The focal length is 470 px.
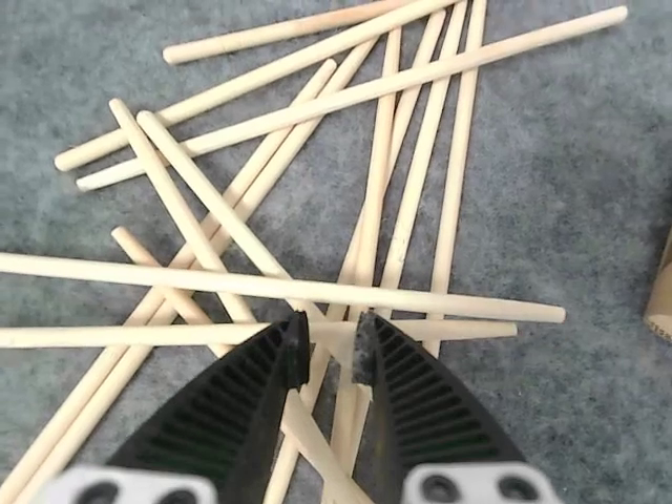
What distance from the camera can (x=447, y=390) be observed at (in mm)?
102

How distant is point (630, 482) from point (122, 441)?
0.157 meters

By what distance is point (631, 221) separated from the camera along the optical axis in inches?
6.48

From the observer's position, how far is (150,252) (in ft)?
0.510

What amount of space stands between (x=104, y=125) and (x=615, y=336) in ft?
0.611

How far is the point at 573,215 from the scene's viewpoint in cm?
16.4

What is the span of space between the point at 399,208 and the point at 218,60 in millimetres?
84

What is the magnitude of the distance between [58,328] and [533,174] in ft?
0.531

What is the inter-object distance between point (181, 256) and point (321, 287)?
4.7 centimetres

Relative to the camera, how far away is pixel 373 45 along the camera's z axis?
0.574 feet

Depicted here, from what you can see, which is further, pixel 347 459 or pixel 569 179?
pixel 569 179

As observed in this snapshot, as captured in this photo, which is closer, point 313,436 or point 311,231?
point 313,436

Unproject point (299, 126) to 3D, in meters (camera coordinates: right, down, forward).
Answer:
(-0.016, -0.044, 0.164)

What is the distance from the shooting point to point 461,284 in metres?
0.158

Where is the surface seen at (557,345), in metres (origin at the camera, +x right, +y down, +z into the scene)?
(0.069, 0.030, 0.155)

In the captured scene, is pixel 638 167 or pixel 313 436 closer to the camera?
pixel 313 436

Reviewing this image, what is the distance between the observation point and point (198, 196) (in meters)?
0.153

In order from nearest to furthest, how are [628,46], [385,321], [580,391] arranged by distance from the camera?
1. [385,321]
2. [580,391]
3. [628,46]

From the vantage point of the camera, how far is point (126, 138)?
160 mm

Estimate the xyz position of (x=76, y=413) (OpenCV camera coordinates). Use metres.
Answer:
(-0.079, 0.047, 0.140)

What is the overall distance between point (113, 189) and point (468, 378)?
5.21 inches

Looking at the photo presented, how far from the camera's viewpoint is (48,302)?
0.150 meters

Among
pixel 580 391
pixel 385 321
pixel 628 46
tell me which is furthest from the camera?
pixel 628 46
